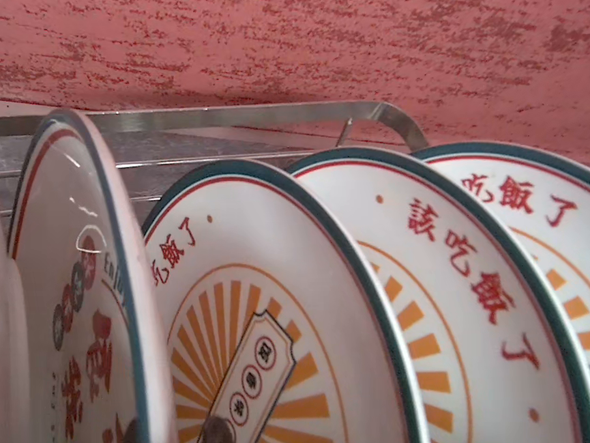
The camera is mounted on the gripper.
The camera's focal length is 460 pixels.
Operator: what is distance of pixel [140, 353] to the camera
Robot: Around 7.5 centimetres.
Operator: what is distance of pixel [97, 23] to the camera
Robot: Around 30.9 centimetres.
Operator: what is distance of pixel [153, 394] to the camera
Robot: Around 7.4 centimetres.
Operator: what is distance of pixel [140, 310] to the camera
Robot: Around 7.8 centimetres.
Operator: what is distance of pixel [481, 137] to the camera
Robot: Around 50.7 centimetres.
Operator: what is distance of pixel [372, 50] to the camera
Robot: Around 38.7 centimetres.
